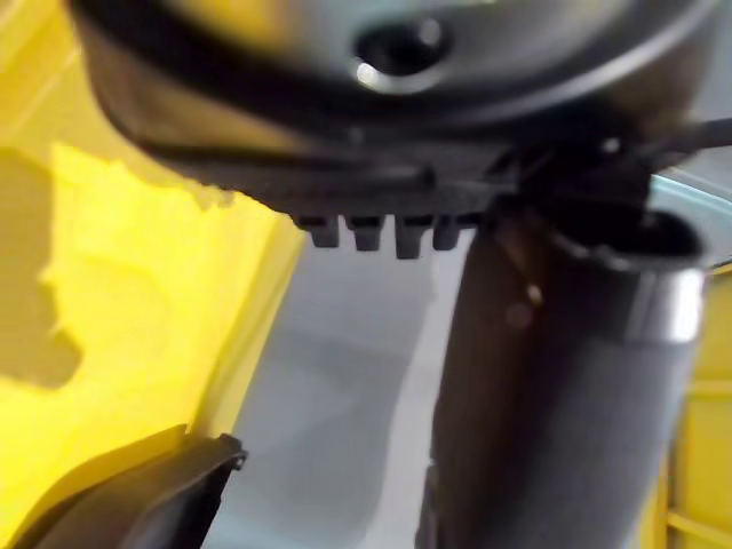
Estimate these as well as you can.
Point (205, 359) is at a depth of five inches.
As for point (684, 96) and point (332, 192), the farther away is point (332, 192).
The z-distance from the camera to point (132, 169) is three inches.
The distance between the camera and point (192, 444) comes out to four inches.
